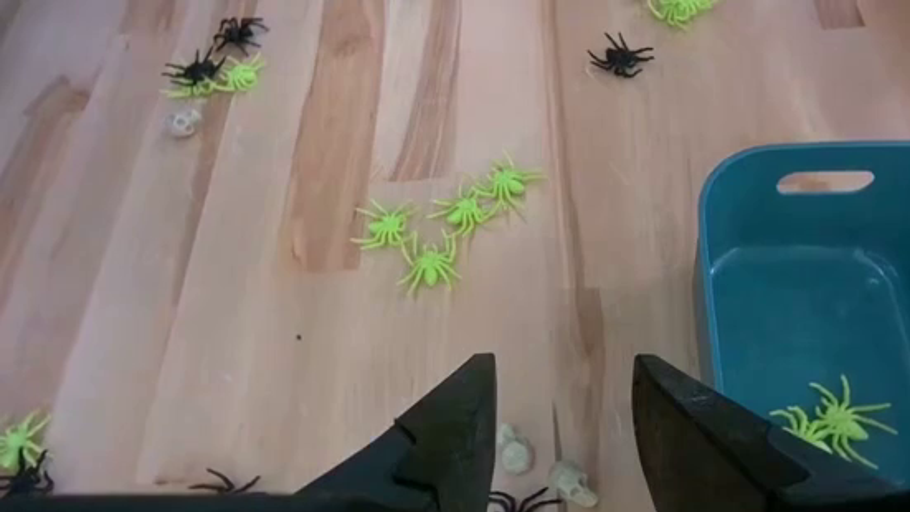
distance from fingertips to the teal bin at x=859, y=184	16.3 cm.
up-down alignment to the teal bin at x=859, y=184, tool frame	Up by 2.3 cm.
